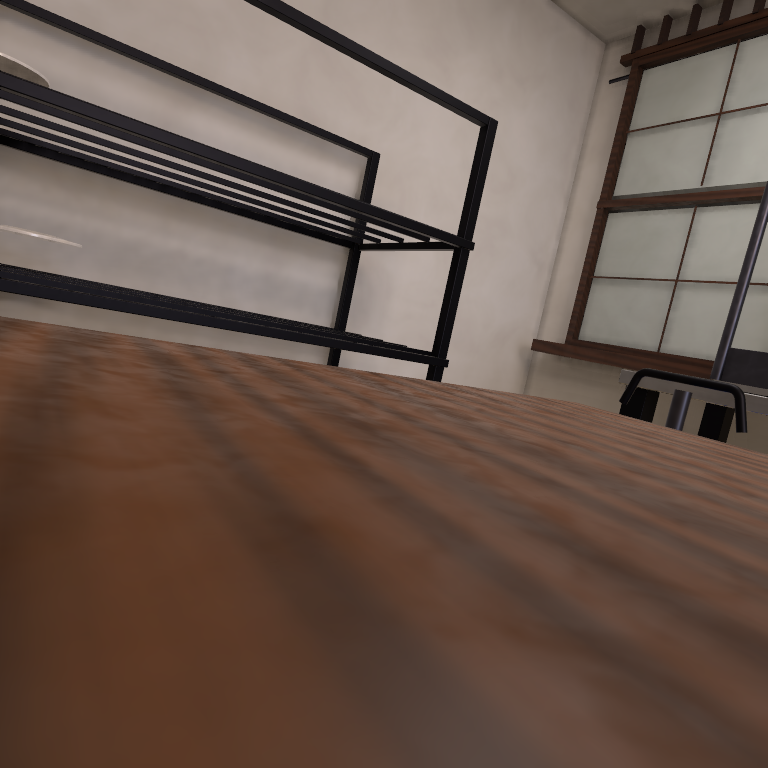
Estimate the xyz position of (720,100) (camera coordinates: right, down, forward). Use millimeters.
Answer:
(1670, -1407, 2687)

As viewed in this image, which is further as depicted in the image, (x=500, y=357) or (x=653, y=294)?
(x=500, y=357)

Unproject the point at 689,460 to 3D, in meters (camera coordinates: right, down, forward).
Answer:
(0.235, 0.059, 0.417)

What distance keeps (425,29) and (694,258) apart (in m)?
1.743

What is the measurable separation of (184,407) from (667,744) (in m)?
0.207

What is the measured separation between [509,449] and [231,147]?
7.616 ft

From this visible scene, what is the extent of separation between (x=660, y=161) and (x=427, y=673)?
3422mm

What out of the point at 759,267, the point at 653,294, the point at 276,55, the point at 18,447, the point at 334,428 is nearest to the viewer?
the point at 18,447

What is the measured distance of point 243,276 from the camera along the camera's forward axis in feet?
7.858

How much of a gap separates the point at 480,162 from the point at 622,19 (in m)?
2.006

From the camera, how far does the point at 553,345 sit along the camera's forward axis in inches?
123.78

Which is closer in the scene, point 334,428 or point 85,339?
point 334,428

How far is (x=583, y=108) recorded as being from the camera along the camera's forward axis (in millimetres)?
3326

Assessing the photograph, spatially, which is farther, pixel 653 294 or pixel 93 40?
pixel 653 294

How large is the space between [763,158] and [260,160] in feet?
7.519

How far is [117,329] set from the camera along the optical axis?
2.163 metres

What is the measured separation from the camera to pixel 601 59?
10.914 feet

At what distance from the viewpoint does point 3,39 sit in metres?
1.803

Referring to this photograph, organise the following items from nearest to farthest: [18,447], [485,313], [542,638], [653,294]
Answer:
[542,638] → [18,447] → [653,294] → [485,313]

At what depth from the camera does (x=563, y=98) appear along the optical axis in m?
3.220

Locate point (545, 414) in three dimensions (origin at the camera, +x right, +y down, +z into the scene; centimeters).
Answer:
(16.1, 3.1, 54.1)

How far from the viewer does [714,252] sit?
2.630m

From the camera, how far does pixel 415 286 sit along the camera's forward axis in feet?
9.543
